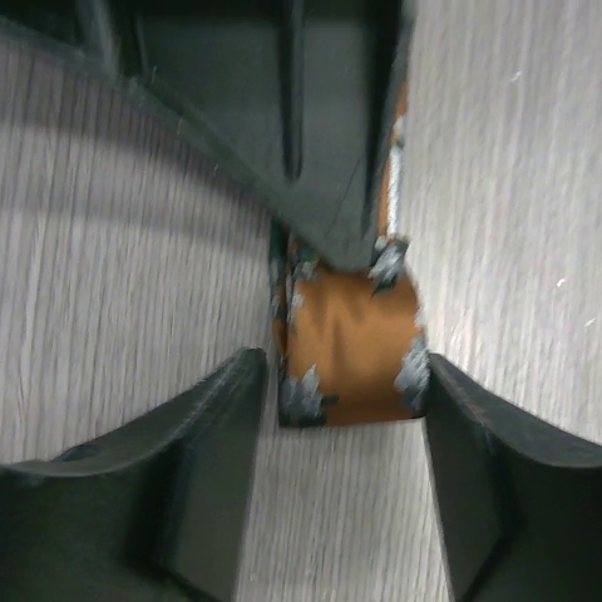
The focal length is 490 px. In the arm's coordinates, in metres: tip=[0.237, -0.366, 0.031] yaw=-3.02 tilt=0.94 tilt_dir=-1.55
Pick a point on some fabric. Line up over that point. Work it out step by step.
Fabric: pixel (349, 332)
Going straight down, the gripper lands at: (341, 364)
Offset right in the picture ≈ 0.000 m
Offset up in the picture ≈ 0.010 m
Picture right, in the arm's axes = (cos(yaw), sin(yaw)) = (cos(-3.02), sin(-3.02)) = (-0.993, -0.121)
Picture up, in the arm's axes = (-sin(yaw), cos(yaw)) = (0.121, -0.993)
Move = offset right · picture right + offset up · picture up = 0.000 · (-0.993, -0.121) + 0.010 · (0.121, -0.993) = (0.001, -0.010) m
Target = tip + move = (0.237, -0.366) + (0.001, -0.010) = (0.238, -0.376) m
Distance to move = √(0.001² + (-0.010)²) = 0.010 m
Lined up already (within 0.02 m)? 0.010 < 0.02, so yes
